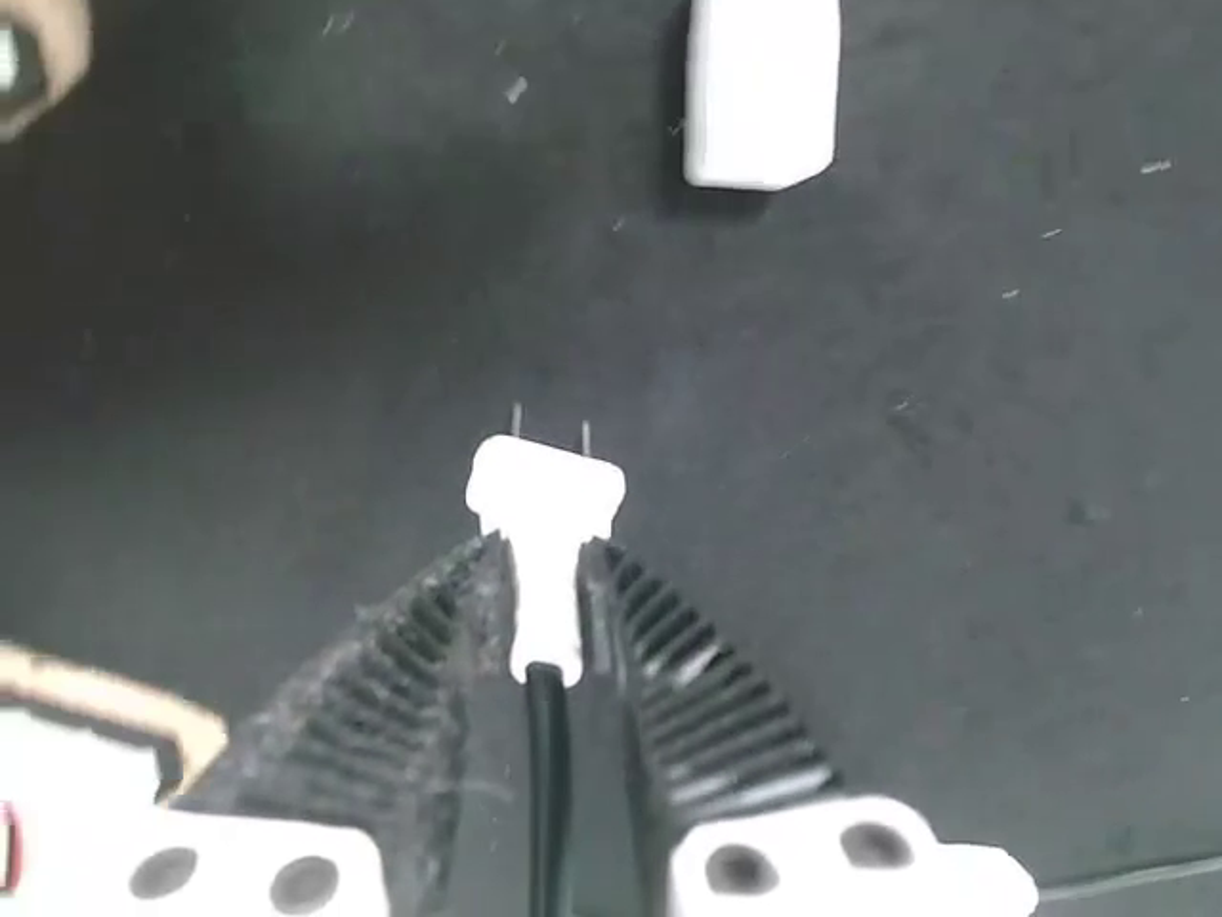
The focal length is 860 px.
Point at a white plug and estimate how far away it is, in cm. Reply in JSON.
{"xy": [760, 56], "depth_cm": 20.4}
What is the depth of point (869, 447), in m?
0.26
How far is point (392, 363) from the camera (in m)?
0.22
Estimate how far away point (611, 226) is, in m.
0.23
